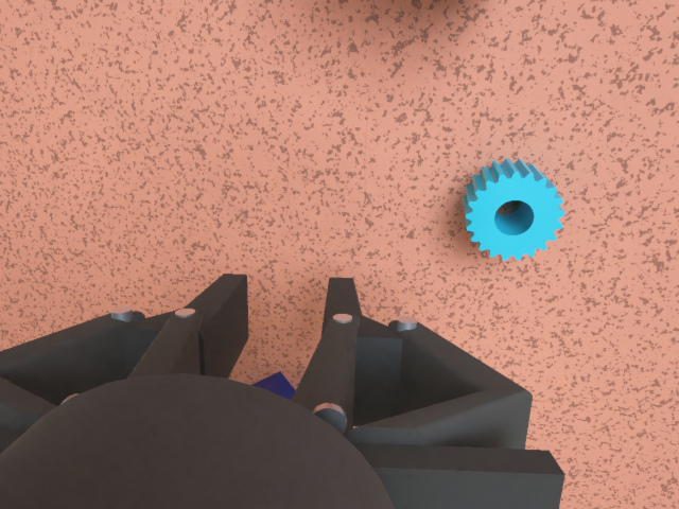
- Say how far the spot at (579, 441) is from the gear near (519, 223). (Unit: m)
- 0.102m
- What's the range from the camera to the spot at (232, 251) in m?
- Close to 0.176m.
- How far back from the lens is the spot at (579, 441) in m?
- Around 0.176m.
